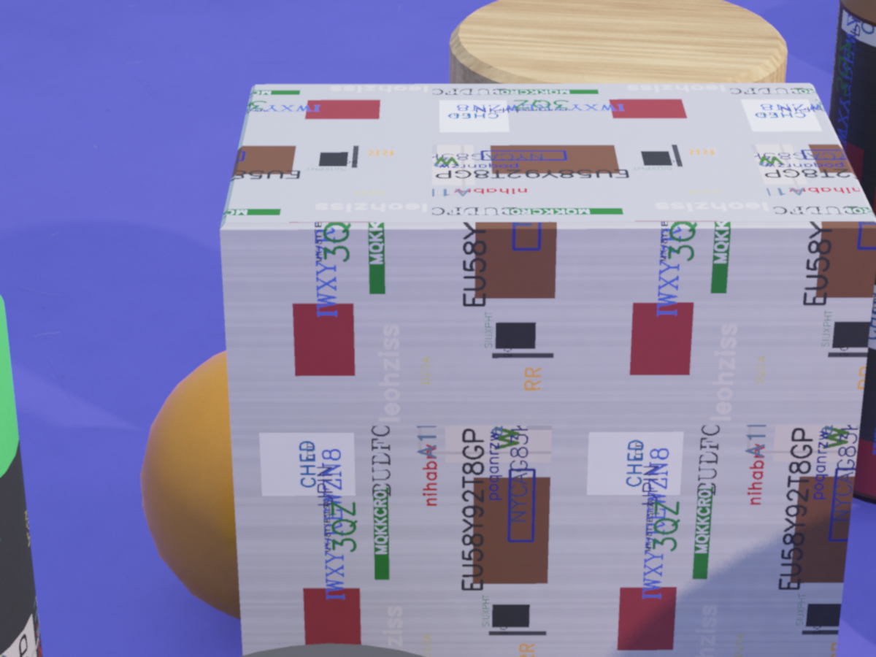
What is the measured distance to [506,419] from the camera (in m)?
0.330

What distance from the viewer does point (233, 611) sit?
475 mm

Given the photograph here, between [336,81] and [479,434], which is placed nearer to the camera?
[479,434]

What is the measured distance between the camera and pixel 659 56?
1.484 ft

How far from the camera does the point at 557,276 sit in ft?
1.045

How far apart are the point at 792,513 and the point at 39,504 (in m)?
0.262

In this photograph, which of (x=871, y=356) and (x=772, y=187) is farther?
(x=871, y=356)

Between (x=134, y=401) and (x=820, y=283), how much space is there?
0.311m

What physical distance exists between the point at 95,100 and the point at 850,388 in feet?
1.748

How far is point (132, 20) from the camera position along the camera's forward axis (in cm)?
89.9

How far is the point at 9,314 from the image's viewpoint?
2.111 feet

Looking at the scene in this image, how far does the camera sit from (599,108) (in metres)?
0.358

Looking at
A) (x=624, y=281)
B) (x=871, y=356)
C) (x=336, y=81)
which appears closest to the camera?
(x=624, y=281)

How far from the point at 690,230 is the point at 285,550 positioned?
0.086 meters

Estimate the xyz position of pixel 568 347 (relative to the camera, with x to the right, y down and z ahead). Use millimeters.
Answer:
(20, 3, 324)

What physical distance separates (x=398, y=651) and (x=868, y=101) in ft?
0.770

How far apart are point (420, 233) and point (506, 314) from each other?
0.019 meters

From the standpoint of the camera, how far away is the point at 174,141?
772 millimetres

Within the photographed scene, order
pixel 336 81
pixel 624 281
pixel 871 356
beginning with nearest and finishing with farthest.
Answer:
pixel 624 281
pixel 871 356
pixel 336 81

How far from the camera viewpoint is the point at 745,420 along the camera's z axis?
1.083 feet

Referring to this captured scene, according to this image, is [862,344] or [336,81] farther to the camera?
[336,81]

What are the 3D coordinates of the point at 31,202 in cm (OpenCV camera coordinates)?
(-14.2, -4.4, 72.2)

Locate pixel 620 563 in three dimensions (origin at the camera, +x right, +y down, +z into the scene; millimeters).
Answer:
(30, 39, 342)
